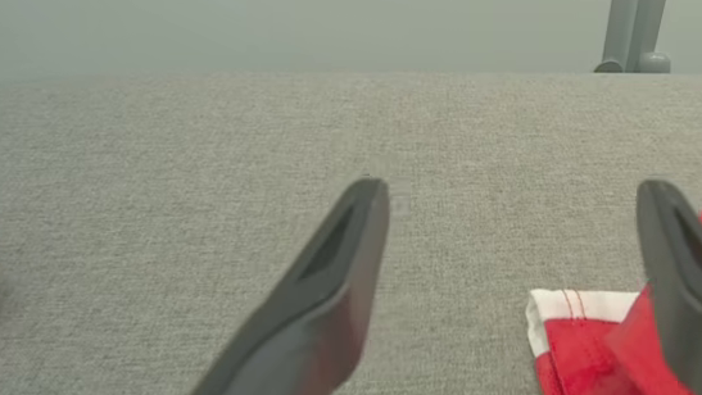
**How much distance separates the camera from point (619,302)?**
20.8 cm

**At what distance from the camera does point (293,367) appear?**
7.7 cm

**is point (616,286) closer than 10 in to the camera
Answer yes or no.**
yes

